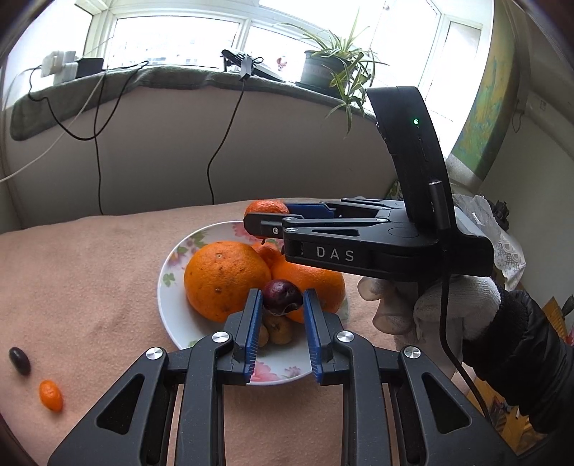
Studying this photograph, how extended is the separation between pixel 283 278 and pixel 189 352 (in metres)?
0.111

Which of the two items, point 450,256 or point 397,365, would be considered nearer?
point 397,365

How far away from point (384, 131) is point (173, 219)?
264mm

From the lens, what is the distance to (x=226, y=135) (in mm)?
363

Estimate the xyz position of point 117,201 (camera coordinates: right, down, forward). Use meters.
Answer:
(-0.323, -0.072, 0.337)

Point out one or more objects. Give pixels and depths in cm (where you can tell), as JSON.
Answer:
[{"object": "flowered white plate", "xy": [169, 287], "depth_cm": 16.7}, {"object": "potted plant", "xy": [319, 68], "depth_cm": 41.3}, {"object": "dark red plum", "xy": [282, 295], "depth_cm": 12.0}, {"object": "pink blanket", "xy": [90, 287]}, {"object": "kumquat", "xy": [51, 394]}]

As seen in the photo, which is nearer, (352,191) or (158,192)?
(158,192)

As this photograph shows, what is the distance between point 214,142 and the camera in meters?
0.374

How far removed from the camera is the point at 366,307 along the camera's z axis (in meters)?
0.242

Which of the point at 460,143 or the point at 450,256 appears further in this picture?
the point at 460,143

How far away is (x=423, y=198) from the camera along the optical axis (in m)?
0.094

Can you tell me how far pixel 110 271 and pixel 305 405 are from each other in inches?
8.96

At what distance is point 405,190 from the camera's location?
99 millimetres

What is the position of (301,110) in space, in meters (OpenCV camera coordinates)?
(0.040, -0.274, 0.414)

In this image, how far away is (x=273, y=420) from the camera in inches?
4.99

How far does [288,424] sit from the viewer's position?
126 millimetres

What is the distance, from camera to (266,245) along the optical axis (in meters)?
0.224
